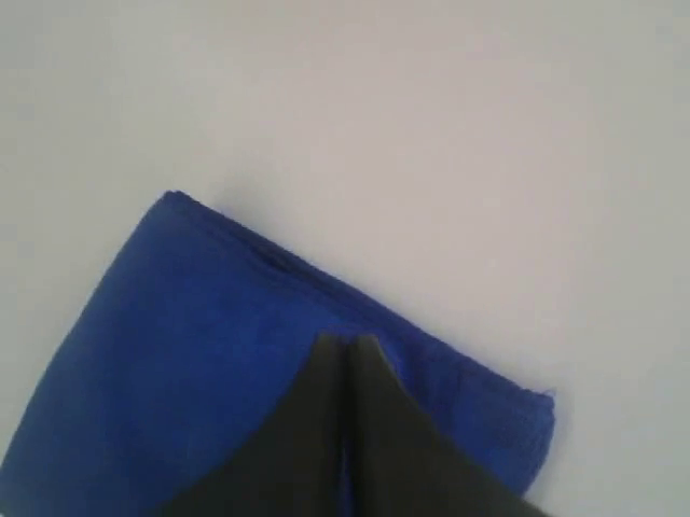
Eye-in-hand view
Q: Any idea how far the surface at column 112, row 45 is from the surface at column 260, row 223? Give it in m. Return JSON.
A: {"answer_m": 0.16}
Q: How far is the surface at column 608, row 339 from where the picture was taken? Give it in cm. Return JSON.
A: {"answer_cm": 17}
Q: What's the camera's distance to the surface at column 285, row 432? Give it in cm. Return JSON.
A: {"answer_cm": 8}
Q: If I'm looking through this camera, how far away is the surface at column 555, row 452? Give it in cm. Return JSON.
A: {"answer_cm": 17}
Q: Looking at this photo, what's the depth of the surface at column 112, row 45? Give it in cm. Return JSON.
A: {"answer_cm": 31}
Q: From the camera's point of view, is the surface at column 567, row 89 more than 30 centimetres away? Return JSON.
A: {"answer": false}
